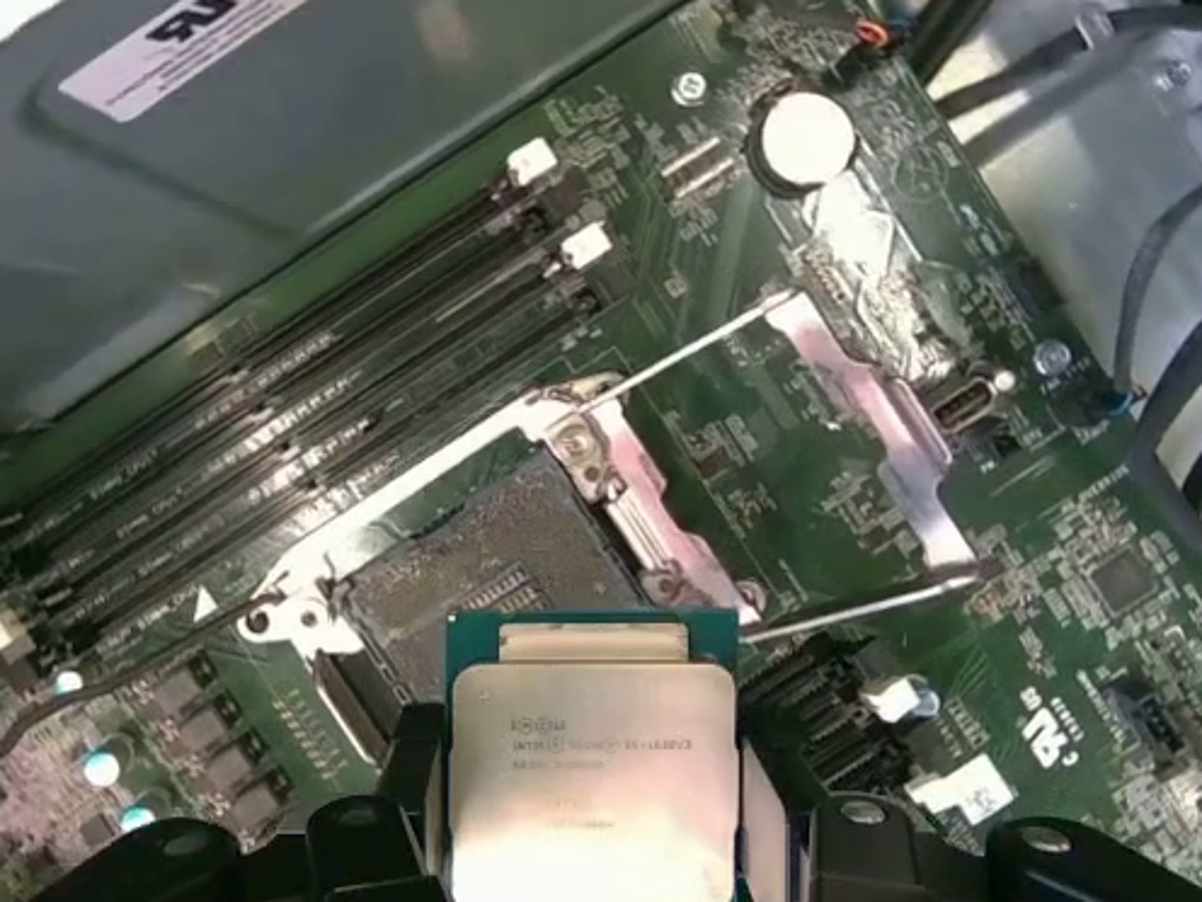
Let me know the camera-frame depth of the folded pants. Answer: I don't see the folded pants anywhere in the frame.
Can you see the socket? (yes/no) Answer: yes
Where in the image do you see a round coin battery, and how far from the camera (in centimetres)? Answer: (808, 139), 20.9 cm
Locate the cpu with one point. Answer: (592, 765)
